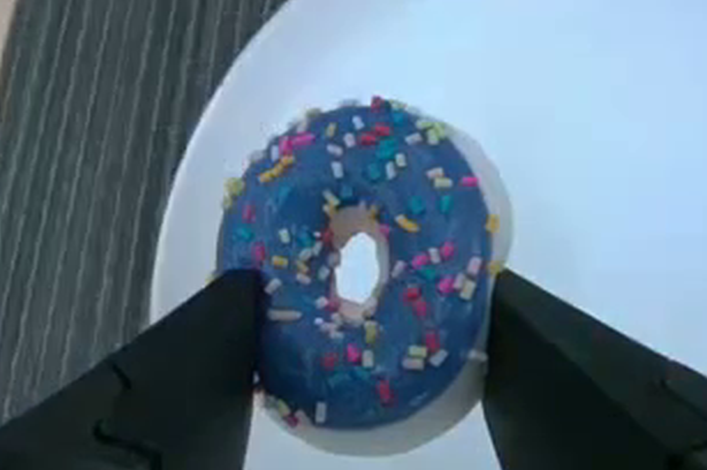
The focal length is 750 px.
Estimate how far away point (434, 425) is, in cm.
9.5
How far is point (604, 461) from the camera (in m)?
0.067
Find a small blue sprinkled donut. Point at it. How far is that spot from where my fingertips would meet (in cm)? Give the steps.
Where the fingertips would meet: at (371, 306), depth ~ 11.0 cm
Small blue sprinkled donut: at (371, 365), depth ~ 9.3 cm
Ahead = object depth - fingertip depth = 9.3 - 11.0 = -1.7 cm
Right of the fingertips ~ -0.1 cm
Down from the fingertips ~ 0.4 cm
Distance = sqrt(ahead**2 + right**2 + down**2) = sqrt((-1.7)**2 + (-0.1)**2 + 0.4**2) = 1.7 cm
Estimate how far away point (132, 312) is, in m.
0.188
